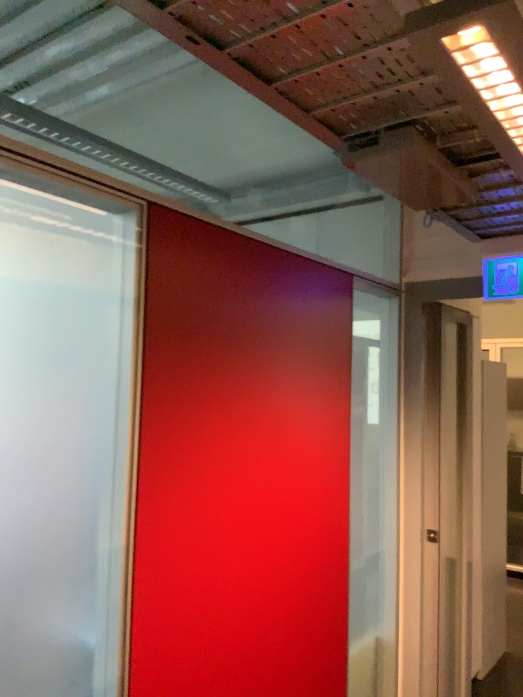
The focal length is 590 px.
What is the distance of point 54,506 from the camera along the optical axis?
1.29 m

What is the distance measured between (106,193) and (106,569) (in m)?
0.86

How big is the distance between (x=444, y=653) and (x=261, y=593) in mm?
1582

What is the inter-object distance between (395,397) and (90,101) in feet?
8.17

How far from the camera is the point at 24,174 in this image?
120 centimetres

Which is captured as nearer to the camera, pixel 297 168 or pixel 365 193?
pixel 365 193

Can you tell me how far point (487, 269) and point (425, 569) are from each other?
4.32 ft

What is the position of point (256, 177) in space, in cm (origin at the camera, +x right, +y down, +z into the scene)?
(-3, -101, 360)

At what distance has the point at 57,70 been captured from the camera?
3100mm

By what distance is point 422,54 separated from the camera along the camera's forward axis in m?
0.99

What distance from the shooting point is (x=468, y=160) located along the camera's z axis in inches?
62.9

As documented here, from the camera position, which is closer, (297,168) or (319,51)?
(319,51)

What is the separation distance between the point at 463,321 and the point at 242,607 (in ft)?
6.06

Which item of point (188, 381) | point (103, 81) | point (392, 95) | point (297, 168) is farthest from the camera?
point (297, 168)

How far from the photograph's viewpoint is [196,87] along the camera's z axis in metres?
3.24

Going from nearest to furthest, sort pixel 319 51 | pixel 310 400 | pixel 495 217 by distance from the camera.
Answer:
pixel 319 51
pixel 310 400
pixel 495 217

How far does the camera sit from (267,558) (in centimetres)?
176

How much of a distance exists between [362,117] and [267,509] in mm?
1126

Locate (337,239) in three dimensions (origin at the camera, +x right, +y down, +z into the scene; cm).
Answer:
(36, -47, 271)

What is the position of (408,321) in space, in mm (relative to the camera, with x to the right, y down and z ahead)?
(672, -89, 2658)

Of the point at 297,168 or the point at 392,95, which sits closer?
the point at 392,95

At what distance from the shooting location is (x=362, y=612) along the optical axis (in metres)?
2.45

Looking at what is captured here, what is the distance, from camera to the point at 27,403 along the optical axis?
4.07 ft
